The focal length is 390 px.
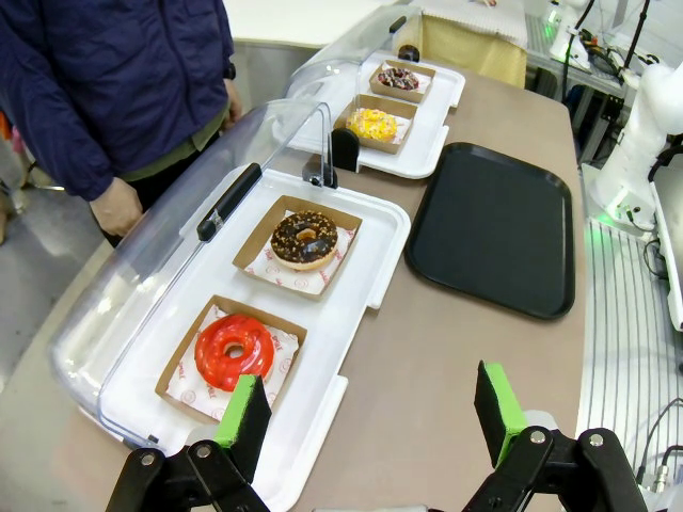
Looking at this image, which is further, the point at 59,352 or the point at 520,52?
the point at 520,52

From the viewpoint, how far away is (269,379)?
41.1cm

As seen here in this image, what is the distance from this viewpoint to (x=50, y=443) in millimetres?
1049

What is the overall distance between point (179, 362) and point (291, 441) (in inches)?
6.28

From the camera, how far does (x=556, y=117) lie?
0.829m

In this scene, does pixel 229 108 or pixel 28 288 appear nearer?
pixel 229 108

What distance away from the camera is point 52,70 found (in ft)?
1.412

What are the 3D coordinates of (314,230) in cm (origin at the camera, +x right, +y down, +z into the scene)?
(-3.7, -4.2, 52.9)

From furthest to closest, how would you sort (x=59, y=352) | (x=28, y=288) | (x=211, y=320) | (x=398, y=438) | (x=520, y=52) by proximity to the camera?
1. (x=28, y=288)
2. (x=520, y=52)
3. (x=211, y=320)
4. (x=398, y=438)
5. (x=59, y=352)

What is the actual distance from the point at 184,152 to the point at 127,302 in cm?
52.1

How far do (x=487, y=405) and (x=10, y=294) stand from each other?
2.152 m

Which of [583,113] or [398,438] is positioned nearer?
[398,438]

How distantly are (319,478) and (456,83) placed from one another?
0.874 metres

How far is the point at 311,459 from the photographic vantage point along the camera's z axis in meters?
0.358

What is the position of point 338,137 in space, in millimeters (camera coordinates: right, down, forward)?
(-4, -204, 612)

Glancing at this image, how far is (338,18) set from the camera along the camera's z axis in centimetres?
117.8

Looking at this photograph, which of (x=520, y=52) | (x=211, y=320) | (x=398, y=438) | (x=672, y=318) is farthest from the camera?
(x=520, y=52)

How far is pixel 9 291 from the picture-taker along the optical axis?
4.702 ft

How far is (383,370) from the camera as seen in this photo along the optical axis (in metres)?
0.444

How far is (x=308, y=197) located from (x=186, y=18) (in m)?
0.398

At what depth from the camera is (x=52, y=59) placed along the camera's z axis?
1.355ft

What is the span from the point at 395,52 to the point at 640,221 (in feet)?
2.557

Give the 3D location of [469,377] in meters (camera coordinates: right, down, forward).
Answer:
(0.155, 0.140, 0.439)
